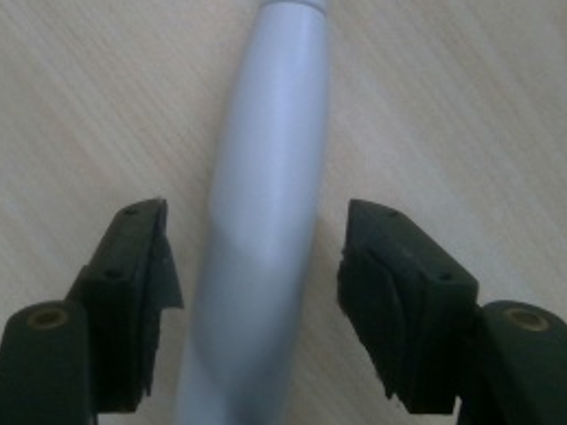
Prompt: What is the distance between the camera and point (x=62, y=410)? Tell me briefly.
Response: Roughly 4.8 centimeters.

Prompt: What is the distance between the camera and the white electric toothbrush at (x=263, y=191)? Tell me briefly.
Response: Roughly 11.3 centimeters.

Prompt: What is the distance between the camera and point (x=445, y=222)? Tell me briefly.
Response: Roughly 13.8 centimeters.

